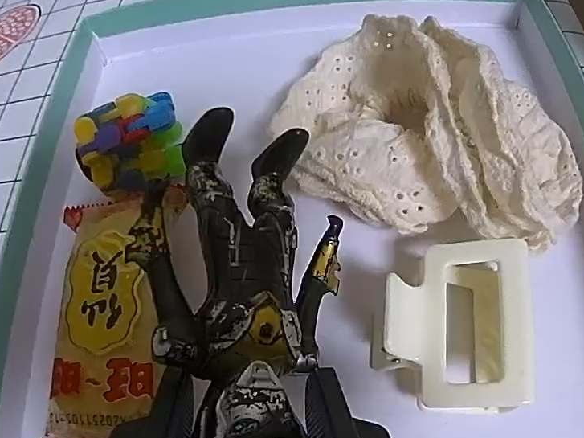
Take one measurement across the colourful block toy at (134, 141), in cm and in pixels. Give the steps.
True span: about 4.4 cm
Opposite edges: (78, 163), (180, 124)
Apparent span = sqrt((180 - 78)^2 + (163 - 124)^2) = 109 px
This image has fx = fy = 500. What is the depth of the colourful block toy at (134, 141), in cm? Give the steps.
Depth = focal length * true span / apparent span = 500 * 4.4 / 109 = 20.2 cm
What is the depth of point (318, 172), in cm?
17.6
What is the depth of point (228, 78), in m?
0.23
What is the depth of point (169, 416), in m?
0.10
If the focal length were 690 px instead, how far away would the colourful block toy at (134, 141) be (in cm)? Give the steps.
Depth = focal length * true span / apparent span = 690 * 4.4 / 109 = 27.9 cm
